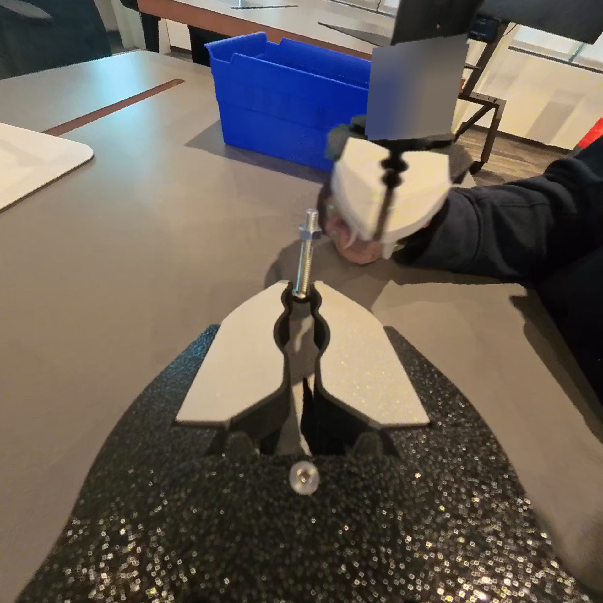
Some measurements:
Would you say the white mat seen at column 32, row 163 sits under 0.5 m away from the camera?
Yes
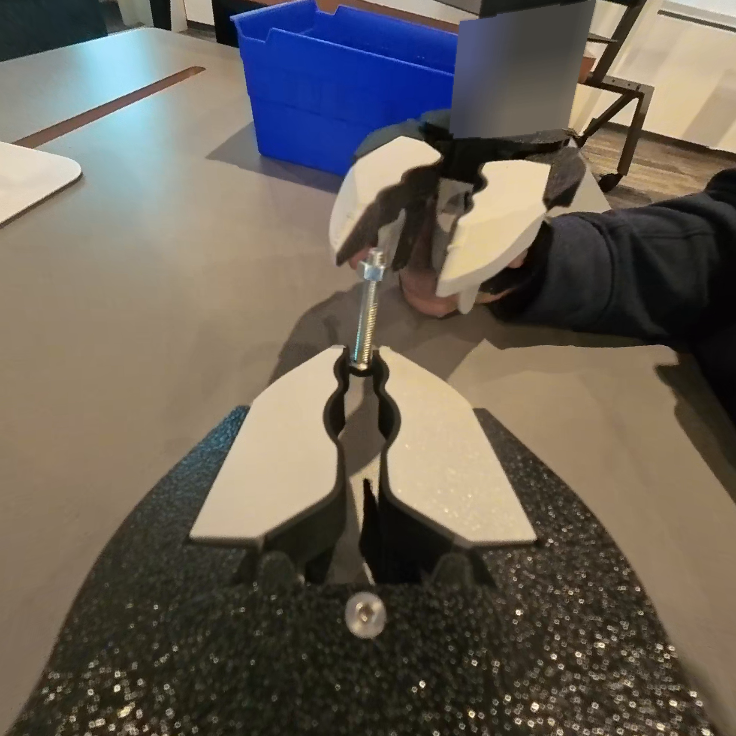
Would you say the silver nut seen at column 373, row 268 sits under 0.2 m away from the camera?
Yes
